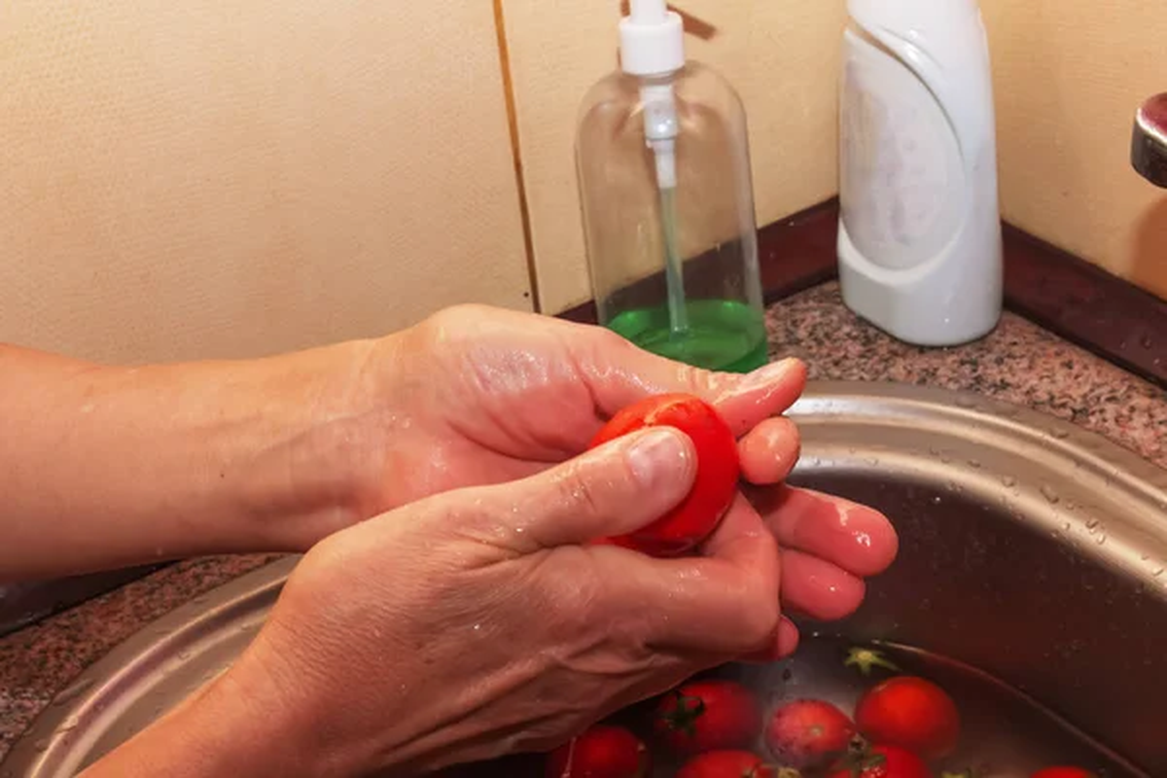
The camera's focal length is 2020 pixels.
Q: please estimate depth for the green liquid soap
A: The green liquid soap sits about 0.883 meters away.
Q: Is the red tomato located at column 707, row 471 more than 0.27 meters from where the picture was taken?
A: yep
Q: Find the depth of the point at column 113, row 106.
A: It's about 0.754 meters away.
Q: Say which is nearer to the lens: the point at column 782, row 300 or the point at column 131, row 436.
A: The point at column 131, row 436 sits closer.
